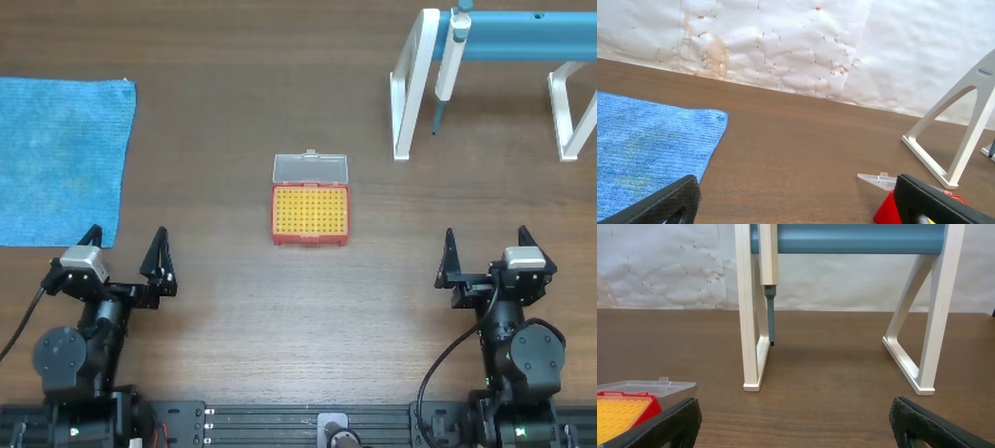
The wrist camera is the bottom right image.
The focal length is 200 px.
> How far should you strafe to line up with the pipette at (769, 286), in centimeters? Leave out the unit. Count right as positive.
-3.8
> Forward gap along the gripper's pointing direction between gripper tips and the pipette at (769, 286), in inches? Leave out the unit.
7.7
